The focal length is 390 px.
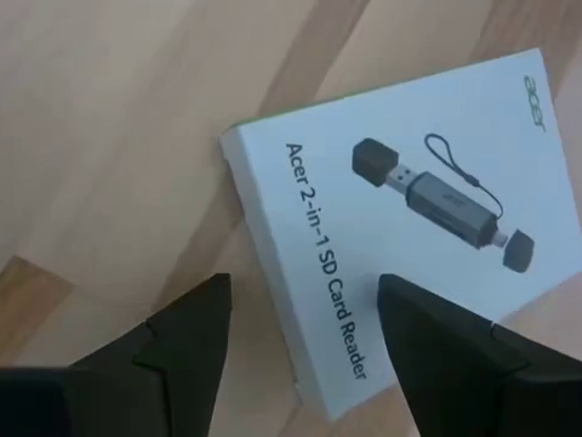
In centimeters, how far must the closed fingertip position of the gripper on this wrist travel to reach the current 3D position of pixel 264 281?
1.2

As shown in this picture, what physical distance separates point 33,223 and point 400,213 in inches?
3.64

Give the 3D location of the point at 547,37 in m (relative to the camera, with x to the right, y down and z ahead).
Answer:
(0.100, -0.071, 0.159)

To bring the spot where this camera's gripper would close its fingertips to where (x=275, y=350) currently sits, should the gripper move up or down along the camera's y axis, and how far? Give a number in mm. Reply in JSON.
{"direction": "down", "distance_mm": 19}

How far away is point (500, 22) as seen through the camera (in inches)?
5.85

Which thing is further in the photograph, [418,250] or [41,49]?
[418,250]

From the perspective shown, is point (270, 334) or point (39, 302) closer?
point (39, 302)

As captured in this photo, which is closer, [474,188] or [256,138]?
[256,138]

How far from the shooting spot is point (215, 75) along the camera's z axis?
106 millimetres

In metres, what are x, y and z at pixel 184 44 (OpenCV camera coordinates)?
(-0.028, -0.046, 0.102)

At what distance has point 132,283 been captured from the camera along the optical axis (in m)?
0.097

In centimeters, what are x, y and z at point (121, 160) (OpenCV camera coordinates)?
(-4.2, -1.4, 9.6)

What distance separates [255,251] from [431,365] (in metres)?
0.052

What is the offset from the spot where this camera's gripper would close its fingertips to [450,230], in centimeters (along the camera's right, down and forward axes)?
(4.2, -1.6, 0.6)

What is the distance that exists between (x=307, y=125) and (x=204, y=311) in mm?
51

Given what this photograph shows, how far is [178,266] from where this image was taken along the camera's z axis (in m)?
0.102

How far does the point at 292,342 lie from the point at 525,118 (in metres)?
0.101

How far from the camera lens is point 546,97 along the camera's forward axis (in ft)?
0.435

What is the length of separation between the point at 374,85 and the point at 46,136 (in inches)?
3.72

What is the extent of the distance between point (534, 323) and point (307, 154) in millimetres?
121

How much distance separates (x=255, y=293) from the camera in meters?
0.110

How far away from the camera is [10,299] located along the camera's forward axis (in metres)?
0.086

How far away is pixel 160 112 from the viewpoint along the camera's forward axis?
0.100m

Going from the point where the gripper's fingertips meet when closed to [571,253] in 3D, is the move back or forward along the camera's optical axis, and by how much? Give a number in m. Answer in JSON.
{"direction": "forward", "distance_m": 0.028}

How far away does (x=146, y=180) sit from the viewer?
0.098 meters
